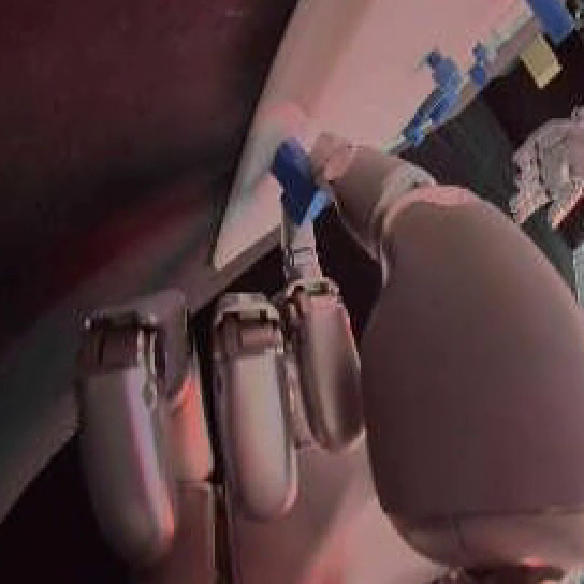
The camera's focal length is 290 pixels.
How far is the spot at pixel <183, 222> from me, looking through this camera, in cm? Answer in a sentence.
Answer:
The estimated depth of the spot at pixel <183, 222> from the camera is 12.7 cm.
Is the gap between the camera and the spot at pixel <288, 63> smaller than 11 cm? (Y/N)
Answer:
Y
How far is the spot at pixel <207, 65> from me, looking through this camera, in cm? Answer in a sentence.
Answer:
The spot at pixel <207, 65> has a depth from the camera of 7.0 cm.
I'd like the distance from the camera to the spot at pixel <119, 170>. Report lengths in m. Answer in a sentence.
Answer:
Seen from the camera, the spot at pixel <119, 170> lies at a depth of 0.076 m.
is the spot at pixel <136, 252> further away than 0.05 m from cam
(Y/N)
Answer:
Y
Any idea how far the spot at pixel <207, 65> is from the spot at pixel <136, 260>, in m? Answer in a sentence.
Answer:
Taking depth into account, the spot at pixel <207, 65> and the spot at pixel <136, 260> are 0.075 m apart.
